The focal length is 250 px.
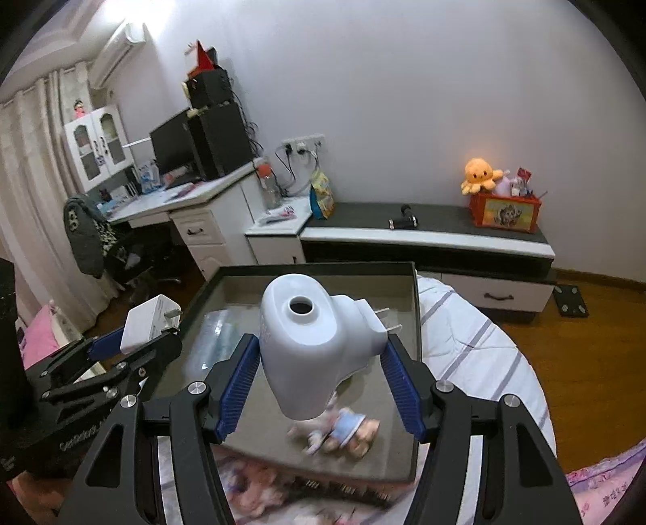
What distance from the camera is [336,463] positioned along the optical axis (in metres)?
0.172

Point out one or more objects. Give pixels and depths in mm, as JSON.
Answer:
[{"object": "monitor", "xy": [171, 143], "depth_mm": 1220}, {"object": "red box", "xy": [506, 212], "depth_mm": 815}, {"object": "small doll", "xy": [343, 432], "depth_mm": 173}, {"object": "striped white cover", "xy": [464, 331], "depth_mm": 246}, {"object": "white desk", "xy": [189, 196], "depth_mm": 985}, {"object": "low dark-topped cabinet", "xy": [436, 220], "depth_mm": 1015}]

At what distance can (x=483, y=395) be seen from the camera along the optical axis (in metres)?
0.184

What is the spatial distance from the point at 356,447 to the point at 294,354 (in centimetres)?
14.6

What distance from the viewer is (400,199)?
1.198m

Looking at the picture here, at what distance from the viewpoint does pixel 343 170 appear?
1208mm

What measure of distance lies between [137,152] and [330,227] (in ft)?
6.374

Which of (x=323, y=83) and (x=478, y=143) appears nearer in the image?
(x=478, y=143)

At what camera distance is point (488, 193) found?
822 millimetres

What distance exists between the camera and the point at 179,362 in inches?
10.38

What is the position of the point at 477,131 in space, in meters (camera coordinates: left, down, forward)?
(-0.727, -0.663, 0.821)

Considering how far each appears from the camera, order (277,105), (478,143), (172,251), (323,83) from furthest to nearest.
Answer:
1. (172,251)
2. (277,105)
3. (323,83)
4. (478,143)

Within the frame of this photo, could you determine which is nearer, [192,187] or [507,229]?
[507,229]

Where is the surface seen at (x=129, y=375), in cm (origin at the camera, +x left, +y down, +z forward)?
(10.0, 5.2, 9.6)

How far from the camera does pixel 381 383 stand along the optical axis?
22.6 cm

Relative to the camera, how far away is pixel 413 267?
10.69 inches

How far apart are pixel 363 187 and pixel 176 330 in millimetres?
1243

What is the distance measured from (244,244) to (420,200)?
0.923 m
